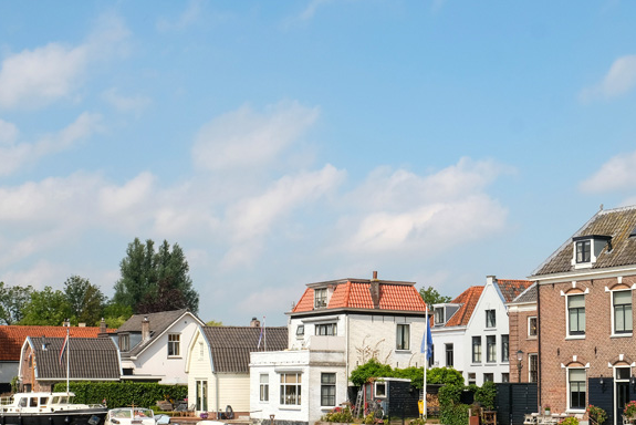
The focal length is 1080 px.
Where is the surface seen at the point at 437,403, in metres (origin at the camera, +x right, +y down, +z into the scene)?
(6.90, 11.03, 62.47)

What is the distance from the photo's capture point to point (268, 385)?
244ft

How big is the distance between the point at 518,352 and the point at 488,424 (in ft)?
24.4

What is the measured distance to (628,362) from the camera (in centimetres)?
5467

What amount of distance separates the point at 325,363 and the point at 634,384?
74.6ft

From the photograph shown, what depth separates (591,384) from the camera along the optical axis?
5640 centimetres

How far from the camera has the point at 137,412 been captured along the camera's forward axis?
54.1 m

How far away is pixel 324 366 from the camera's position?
71.0 meters

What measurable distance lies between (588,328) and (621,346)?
232 centimetres

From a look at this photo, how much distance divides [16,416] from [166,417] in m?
13.1

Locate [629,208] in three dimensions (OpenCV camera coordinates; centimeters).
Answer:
(1691, -20, 5895)

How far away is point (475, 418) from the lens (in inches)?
2291

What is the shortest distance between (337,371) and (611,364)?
20970 millimetres

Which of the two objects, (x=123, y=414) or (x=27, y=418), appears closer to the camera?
(x=123, y=414)

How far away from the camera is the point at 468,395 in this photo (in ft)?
201

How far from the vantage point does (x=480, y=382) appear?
249ft

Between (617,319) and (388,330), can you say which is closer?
(617,319)

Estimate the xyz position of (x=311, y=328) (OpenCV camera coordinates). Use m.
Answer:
(-0.48, 8.23, 76.78)

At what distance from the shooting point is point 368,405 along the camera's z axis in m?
65.6

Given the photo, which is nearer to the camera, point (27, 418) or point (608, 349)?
point (608, 349)

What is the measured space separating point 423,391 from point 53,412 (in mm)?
28472
